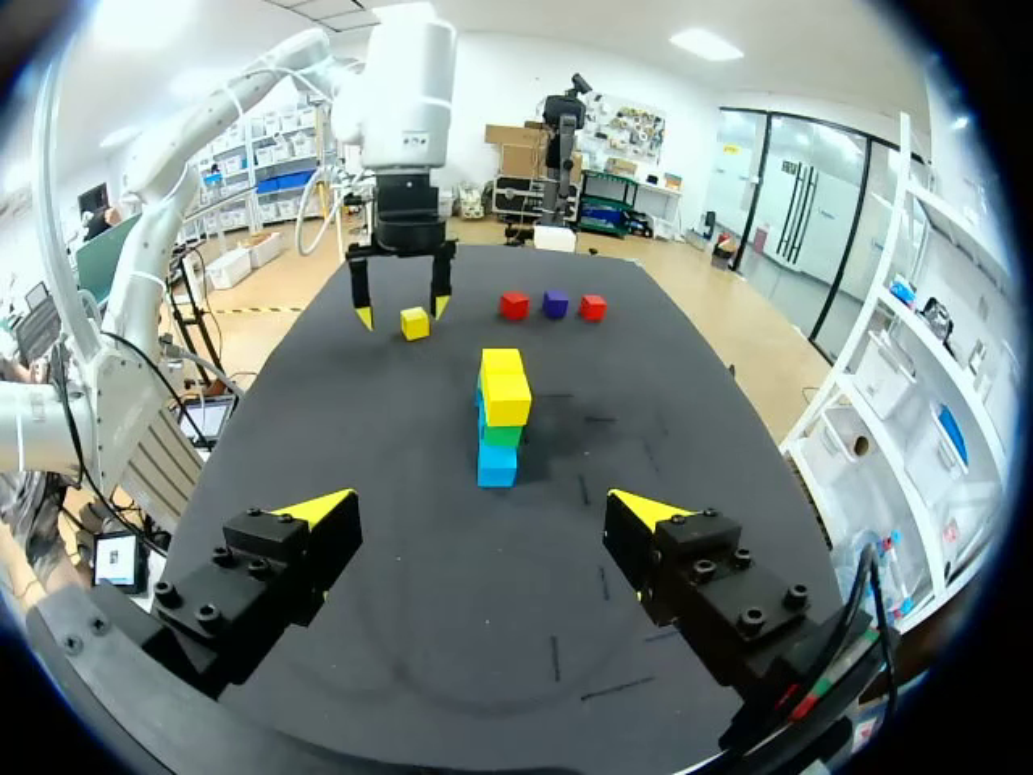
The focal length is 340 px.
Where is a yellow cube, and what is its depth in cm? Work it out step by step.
Position in the image: (507, 391)
Edge pixels: (506, 375), (506, 425)
Span in the image = 425 - 375 = 50 px
True span ~ 3.8 cm
Depth = focal length * true span / span in the image = 340 * 3.8 / 50 = 25.8 cm
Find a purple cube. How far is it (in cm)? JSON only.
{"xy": [554, 305], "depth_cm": 50.9}
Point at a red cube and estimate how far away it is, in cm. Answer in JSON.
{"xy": [593, 305], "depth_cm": 50.9}
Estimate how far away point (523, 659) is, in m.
0.173
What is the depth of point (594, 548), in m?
0.245
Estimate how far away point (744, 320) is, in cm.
245.7
